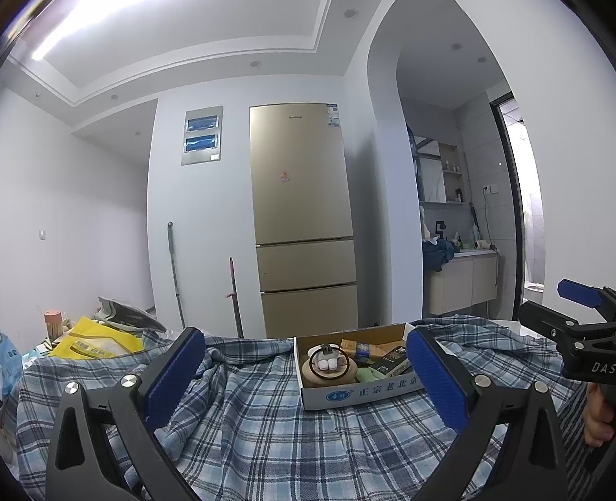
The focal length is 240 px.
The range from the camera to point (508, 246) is 1.53 meters.
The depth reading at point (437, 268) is 1.40 meters.
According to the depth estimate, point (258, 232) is 1.22 meters from the camera.
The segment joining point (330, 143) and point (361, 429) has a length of 1.32 meters.
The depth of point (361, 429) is 0.22 meters.
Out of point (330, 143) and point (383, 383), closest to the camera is point (383, 383).
